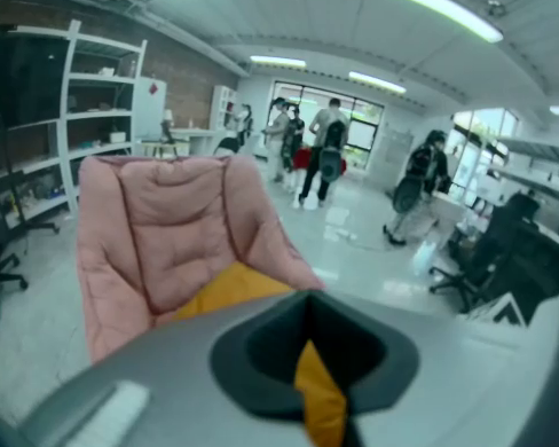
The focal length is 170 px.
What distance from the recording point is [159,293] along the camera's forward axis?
485 mm

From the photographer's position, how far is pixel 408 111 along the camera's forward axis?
332.2 centimetres

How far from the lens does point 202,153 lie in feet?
11.240

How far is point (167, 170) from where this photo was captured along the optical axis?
0.532 metres

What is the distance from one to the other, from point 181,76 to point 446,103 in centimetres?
584.6

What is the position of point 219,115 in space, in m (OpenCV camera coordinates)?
(-1.651, -2.774, 3.985)

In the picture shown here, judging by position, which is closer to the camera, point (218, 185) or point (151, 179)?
point (151, 179)

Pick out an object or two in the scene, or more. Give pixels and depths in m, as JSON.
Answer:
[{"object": "cushion", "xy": [219, 288], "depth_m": 0.469}]

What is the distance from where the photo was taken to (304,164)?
106.90 inches

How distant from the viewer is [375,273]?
56.13 inches

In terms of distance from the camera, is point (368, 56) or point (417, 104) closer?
point (368, 56)

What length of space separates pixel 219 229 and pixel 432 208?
2400 millimetres

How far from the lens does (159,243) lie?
0.527m

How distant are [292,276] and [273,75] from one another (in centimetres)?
555.7

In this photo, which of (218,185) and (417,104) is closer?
(218,185)

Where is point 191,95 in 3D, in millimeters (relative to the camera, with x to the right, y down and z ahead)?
(-2046, -2753, 3129)

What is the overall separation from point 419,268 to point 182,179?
2181mm

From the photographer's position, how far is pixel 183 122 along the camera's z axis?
3244mm
